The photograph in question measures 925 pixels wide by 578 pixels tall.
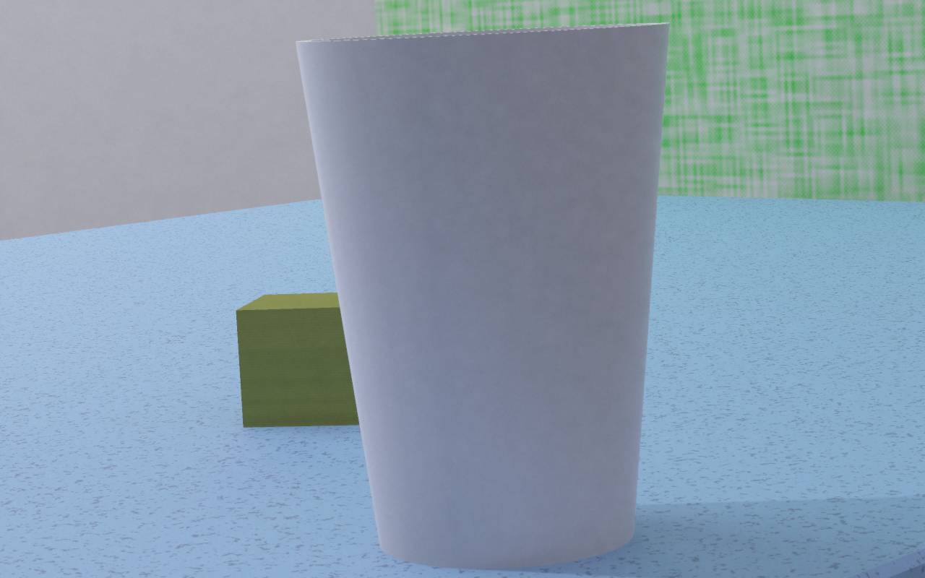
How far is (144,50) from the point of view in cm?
310.3

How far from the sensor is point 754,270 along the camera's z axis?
0.886m

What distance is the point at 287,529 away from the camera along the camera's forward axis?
18.74 inches

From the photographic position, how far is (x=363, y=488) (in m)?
0.514

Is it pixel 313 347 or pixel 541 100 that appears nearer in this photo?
pixel 541 100

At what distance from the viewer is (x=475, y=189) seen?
0.417 metres

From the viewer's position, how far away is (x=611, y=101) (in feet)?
1.383

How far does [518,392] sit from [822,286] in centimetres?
42.1

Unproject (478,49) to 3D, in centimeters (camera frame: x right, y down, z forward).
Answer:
(0.3, -4.4, 41.0)

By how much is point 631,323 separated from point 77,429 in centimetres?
22.2

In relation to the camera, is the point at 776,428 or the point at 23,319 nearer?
the point at 776,428

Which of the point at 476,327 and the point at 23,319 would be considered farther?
the point at 23,319

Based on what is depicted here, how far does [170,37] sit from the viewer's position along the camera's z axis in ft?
10.176

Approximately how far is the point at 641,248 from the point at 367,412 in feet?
0.207

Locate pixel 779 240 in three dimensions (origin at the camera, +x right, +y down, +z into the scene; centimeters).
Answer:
(14.0, -2.2, 99.1)

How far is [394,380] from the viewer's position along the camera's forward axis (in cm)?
43.3

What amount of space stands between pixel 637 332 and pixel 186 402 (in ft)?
0.767
